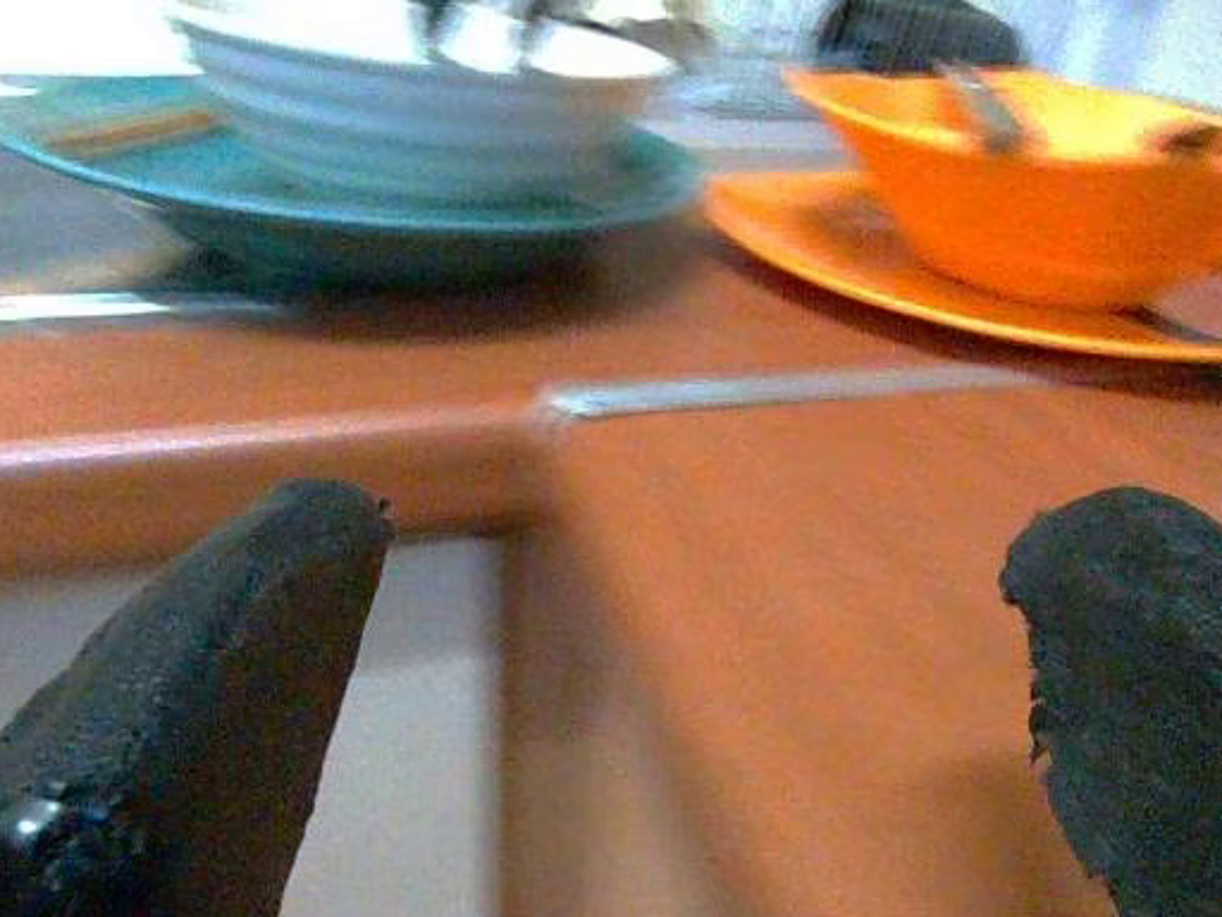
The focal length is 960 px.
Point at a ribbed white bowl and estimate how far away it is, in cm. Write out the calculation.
Position in the image: (328, 87)
Endpoints: (204, 78), (626, 123)
Size in pixels = √((626 − 204)² + (123 − 78)²) = 424 px
True size ≈ 12.7 cm
Depth = focal length × true size / size in pixels = 960 × 12.7 / 424 = 28.8 cm
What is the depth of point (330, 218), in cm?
24.2
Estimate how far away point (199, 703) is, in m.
0.063
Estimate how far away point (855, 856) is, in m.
0.132
